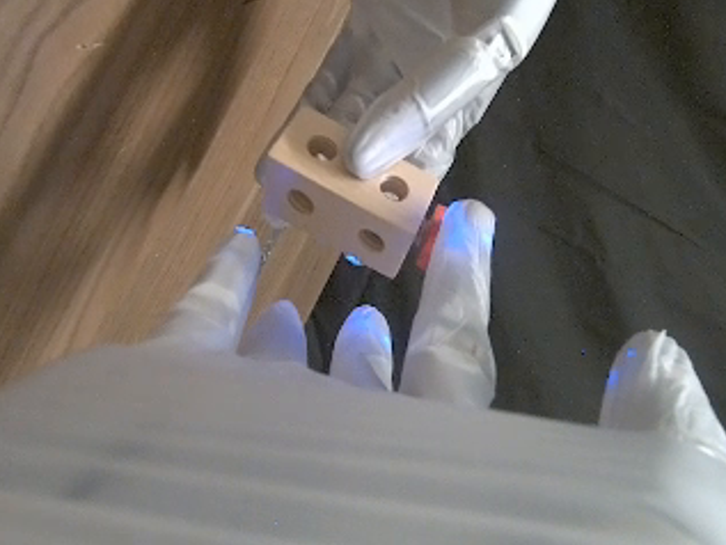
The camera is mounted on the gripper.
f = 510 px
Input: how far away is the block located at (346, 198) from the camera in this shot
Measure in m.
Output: 0.194 m
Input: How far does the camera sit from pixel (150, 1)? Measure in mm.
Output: 247 mm
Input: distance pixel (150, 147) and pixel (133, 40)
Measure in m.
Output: 0.055 m
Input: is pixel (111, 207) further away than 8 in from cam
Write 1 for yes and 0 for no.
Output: 1
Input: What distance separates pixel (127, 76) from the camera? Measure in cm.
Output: 25.5 cm
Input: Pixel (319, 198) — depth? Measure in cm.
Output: 19.7 cm
